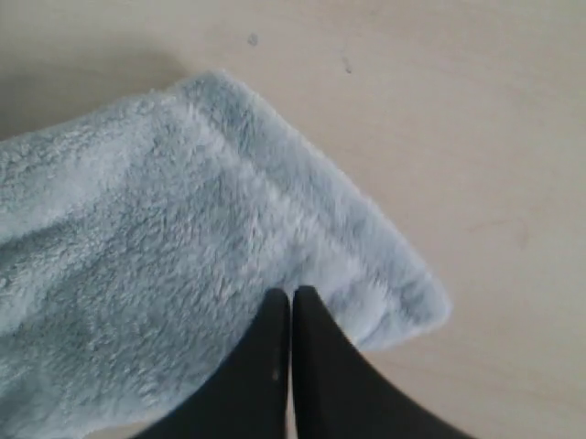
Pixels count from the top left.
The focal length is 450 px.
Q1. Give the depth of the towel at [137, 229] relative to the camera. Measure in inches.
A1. 6.6in

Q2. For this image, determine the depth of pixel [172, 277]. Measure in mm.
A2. 167mm

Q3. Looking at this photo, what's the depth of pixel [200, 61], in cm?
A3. 18.0cm

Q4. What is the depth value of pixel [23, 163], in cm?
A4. 15.1cm

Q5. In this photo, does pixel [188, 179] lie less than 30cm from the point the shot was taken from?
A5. Yes

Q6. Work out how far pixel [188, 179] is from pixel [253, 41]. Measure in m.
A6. 0.062m

